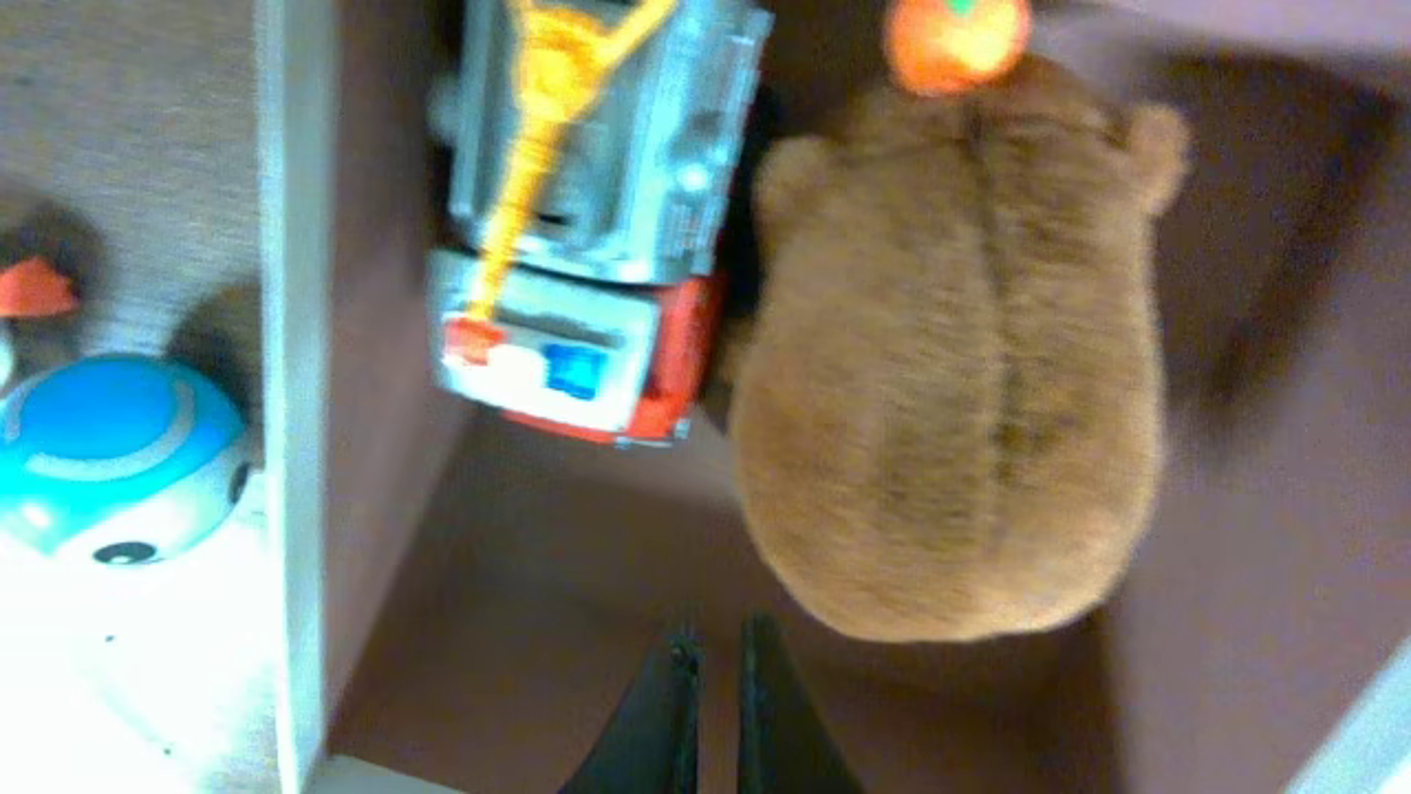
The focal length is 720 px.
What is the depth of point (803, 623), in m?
0.223
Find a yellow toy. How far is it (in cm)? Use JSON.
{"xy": [569, 51], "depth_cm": 10.2}
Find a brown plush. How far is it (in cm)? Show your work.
Location: (942, 353)
Edge pixels: (921, 637), (968, 92)
Size in pixels = sqrt((968 - 921)^2 + (637 - 92)^2) = 547 px
Actual size ≈ 8.8 cm
Distance = focal length * actual size / size in pixels = 720 * 8.8 / 547 = 11.6 cm
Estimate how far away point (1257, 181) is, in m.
0.167
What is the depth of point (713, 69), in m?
0.119
